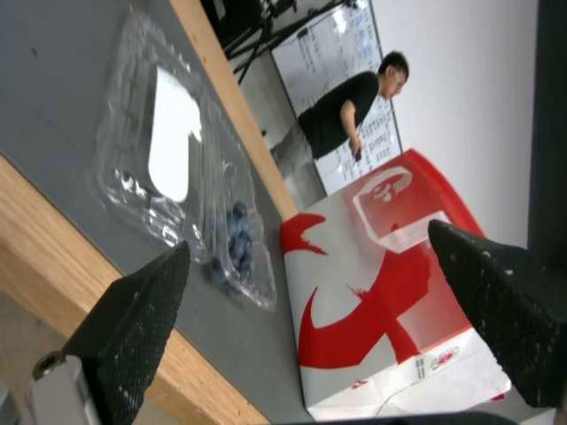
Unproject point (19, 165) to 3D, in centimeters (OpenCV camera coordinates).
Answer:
(-13.3, -1.9, 14.2)

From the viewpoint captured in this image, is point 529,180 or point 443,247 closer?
point 443,247

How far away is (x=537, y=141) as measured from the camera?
3205 mm

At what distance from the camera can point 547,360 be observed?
0.217 feet

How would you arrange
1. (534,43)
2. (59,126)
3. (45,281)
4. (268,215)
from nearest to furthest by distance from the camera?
(45,281)
(59,126)
(268,215)
(534,43)

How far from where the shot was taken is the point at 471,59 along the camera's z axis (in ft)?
8.903

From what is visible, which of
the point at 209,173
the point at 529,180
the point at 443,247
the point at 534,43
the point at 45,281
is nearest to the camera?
the point at 443,247

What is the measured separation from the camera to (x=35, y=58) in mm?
174

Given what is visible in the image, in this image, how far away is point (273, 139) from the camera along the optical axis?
301.2cm

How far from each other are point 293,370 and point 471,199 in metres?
3.773

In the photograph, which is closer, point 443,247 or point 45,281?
point 443,247

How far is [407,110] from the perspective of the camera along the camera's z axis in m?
2.845

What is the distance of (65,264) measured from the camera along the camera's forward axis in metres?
0.147

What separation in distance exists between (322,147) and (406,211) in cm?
174.1

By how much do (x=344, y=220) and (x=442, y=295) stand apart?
18.5cm

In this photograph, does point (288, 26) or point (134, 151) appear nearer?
point (134, 151)

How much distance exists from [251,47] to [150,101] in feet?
6.225

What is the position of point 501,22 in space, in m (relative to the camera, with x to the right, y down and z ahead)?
(1.980, -1.332, 2.612)

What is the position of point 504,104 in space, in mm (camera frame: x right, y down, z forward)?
(2277, -872, 2964)

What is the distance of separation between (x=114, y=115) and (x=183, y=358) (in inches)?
5.86

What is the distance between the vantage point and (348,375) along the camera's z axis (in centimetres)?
37.5

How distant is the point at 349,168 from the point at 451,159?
1131mm

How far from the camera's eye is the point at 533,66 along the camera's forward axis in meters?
2.842
